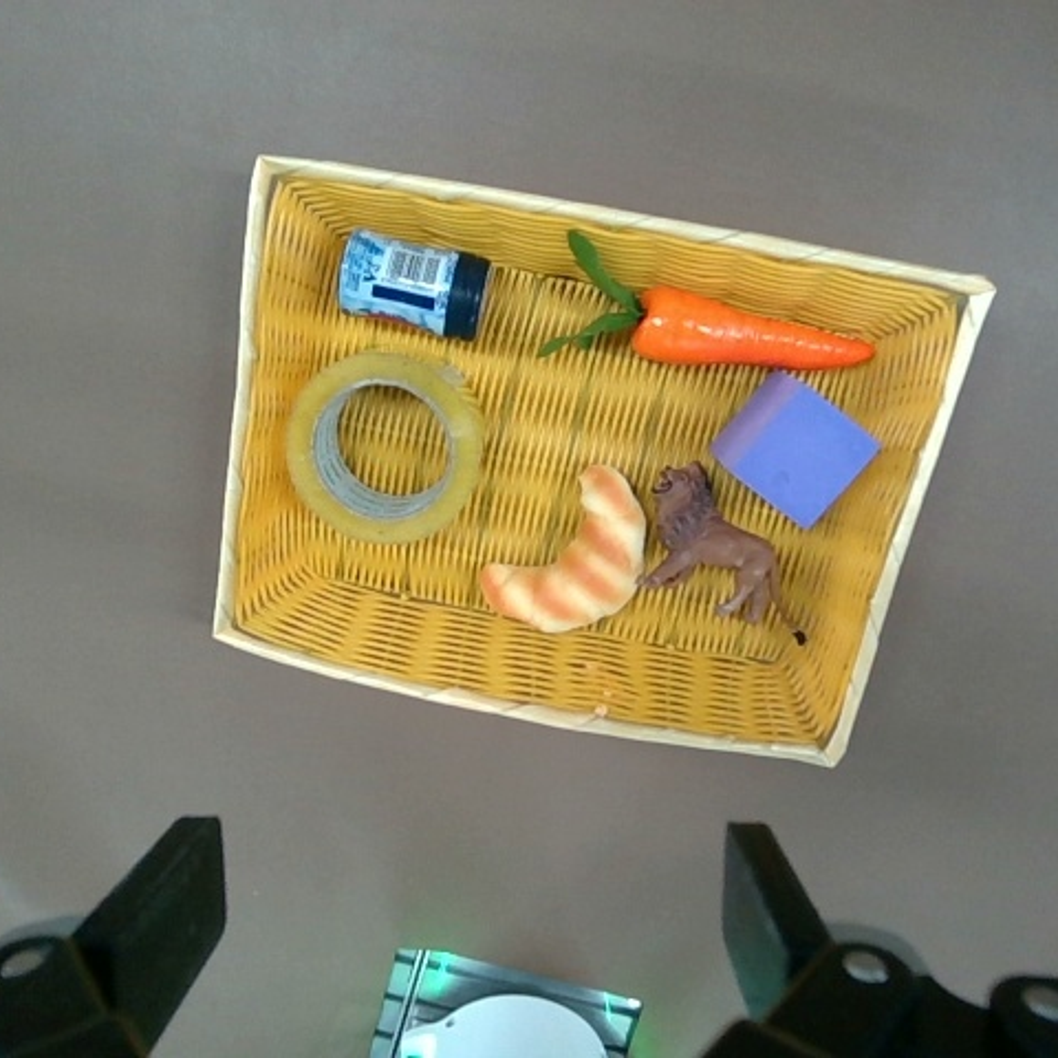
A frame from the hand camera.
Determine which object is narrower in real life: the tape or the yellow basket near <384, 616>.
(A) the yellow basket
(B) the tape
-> B
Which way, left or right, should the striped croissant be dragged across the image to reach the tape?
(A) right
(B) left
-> B
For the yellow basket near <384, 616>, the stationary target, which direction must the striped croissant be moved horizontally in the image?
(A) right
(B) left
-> B
